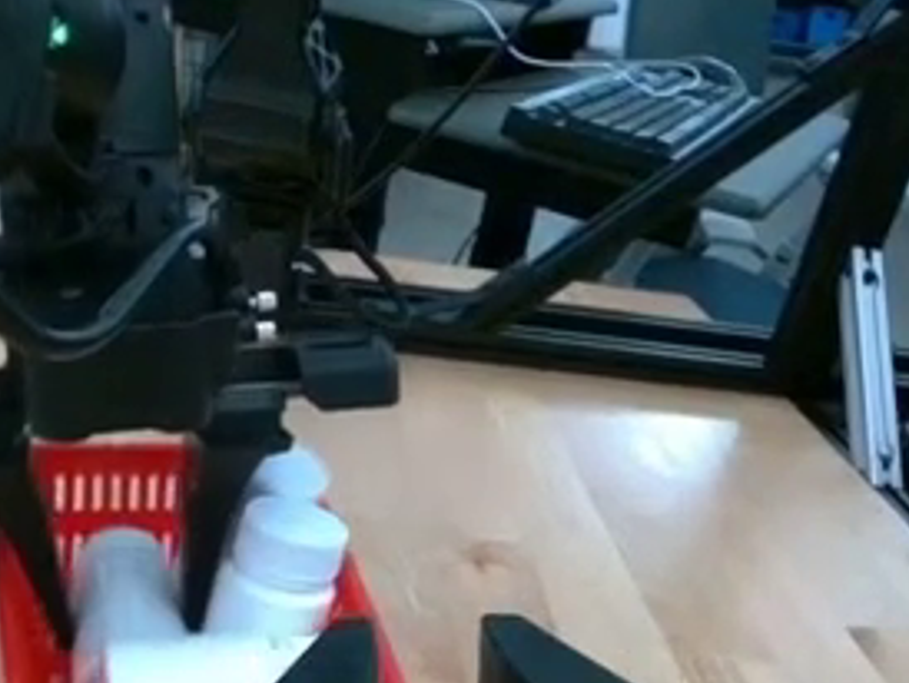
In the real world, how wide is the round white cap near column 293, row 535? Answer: I'd estimate 1.4 inches.
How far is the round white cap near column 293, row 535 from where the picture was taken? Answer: Roughly 13.6 inches.
